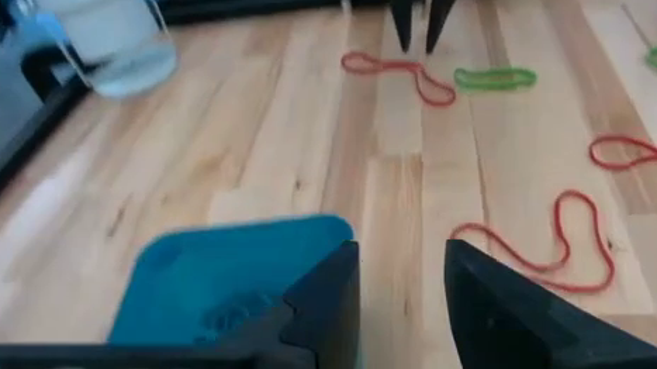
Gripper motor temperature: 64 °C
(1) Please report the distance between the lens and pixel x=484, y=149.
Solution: 0.365 meters
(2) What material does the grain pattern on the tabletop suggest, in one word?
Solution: Wood
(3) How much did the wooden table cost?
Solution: The photo can't show that.
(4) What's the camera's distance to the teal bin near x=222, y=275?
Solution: 0.300 meters
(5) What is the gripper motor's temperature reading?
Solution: The gripper motor's temperature reads 64 °C.
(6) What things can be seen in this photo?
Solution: A tabletop, a blue-teal container, red and green bands, a clear container, and black gripper fingers are in view.
